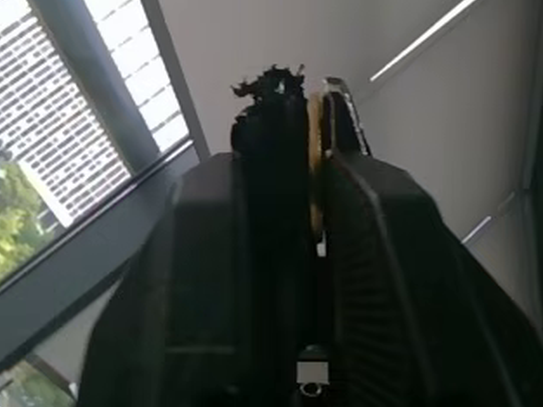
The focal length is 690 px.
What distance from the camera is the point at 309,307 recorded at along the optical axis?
0.317 ft

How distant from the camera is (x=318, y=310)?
0.10 meters

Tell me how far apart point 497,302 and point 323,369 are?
0.04 metres

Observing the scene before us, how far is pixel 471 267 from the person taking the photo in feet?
0.23

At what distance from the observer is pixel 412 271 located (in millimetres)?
69

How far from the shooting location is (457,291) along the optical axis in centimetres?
6.8

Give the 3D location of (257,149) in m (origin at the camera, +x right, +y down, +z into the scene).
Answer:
(-0.002, -0.008, 0.096)

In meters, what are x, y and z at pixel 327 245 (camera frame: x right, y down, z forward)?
(0.007, 0.005, 0.095)

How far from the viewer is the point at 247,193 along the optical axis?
88 millimetres

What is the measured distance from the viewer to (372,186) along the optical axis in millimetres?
83

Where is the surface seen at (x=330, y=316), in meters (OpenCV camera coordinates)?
(0.008, 0.016, 0.098)

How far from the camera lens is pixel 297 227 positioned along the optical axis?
95mm

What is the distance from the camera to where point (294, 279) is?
9.4 centimetres
